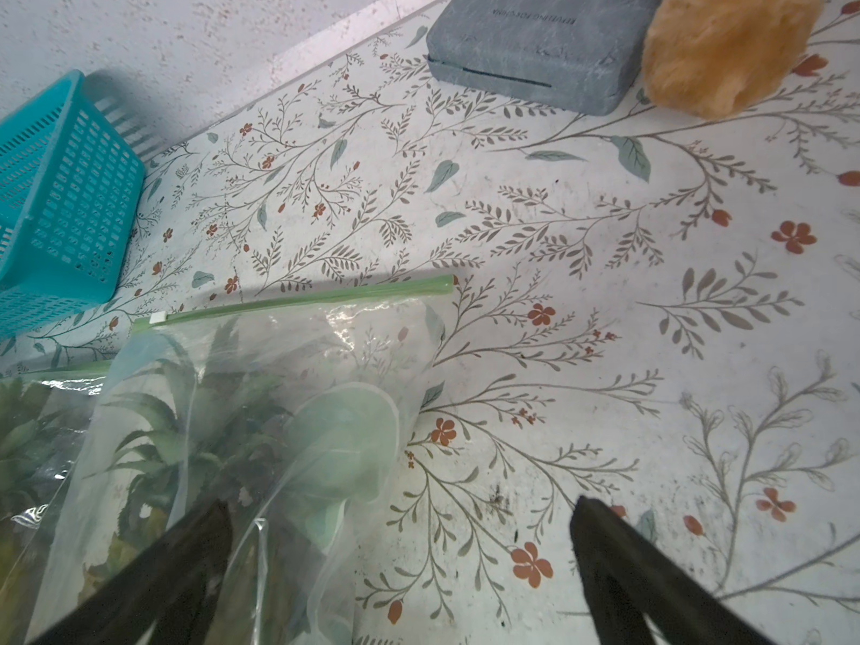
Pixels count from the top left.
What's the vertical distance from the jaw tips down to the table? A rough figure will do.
127 millimeters
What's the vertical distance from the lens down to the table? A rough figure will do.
226 millimeters
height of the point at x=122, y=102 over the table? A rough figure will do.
51 millimeters
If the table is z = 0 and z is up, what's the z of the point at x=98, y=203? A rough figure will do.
48 millimeters
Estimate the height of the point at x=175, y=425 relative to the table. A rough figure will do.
77 millimeters
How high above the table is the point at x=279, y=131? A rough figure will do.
0 millimeters
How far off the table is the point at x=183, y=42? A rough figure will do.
65 millimeters
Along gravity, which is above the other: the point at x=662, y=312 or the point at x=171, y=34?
the point at x=171, y=34
